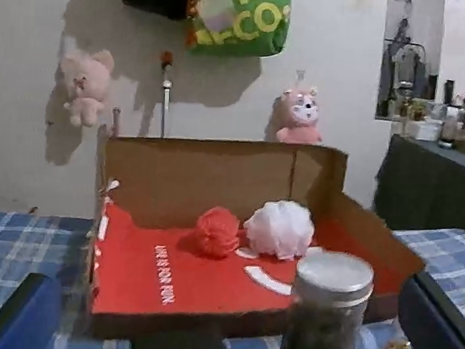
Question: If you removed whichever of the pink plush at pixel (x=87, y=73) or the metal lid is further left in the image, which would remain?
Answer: The metal lid

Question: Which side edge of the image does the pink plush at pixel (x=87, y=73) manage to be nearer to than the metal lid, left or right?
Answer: Left

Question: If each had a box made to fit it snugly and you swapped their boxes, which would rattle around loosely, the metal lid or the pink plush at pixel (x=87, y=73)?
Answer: The metal lid

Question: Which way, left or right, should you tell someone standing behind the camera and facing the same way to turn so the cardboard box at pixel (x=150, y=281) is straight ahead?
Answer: Left

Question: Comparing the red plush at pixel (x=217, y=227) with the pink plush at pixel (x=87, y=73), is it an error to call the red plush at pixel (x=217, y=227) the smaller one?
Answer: No

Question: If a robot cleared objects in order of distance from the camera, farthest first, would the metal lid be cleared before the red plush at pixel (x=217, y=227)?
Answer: No

